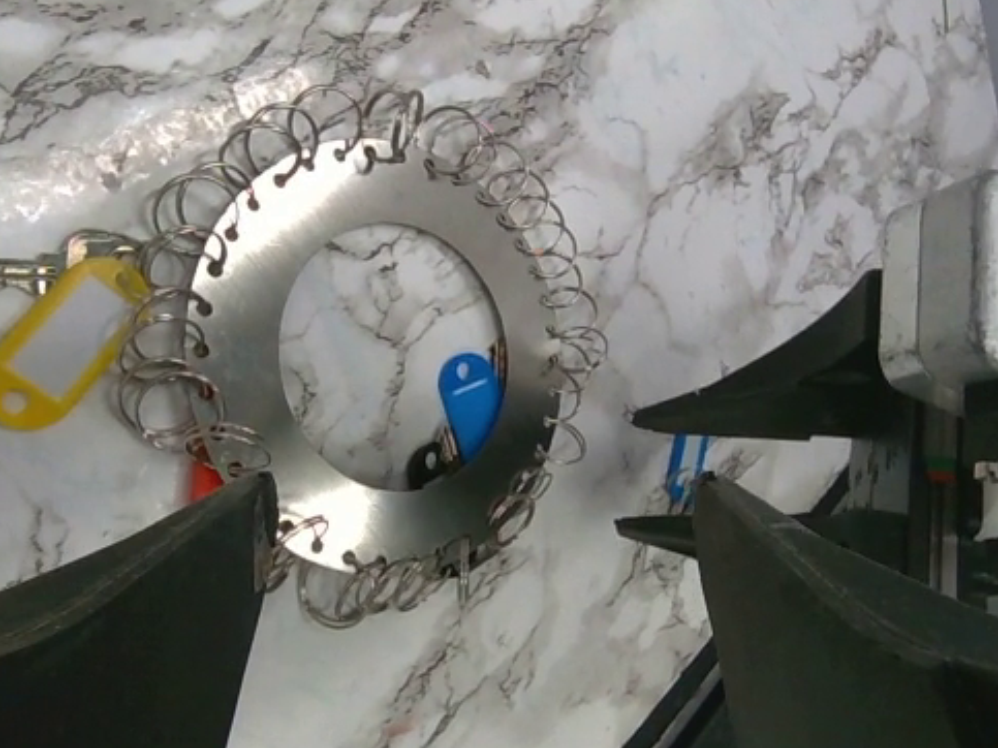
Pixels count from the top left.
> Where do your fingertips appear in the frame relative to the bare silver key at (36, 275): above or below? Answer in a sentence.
The fingertips appear below the bare silver key at (36, 275) in the frame.
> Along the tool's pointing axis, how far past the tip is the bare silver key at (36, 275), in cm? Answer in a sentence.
The forward distance from the fingertips along the approach axis to the bare silver key at (36, 275) is 6.8 centimetres.
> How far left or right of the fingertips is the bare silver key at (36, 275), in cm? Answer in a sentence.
The left-right offset of the bare silver key at (36, 275) with respect to the end effector is 11.2 centimetres left.
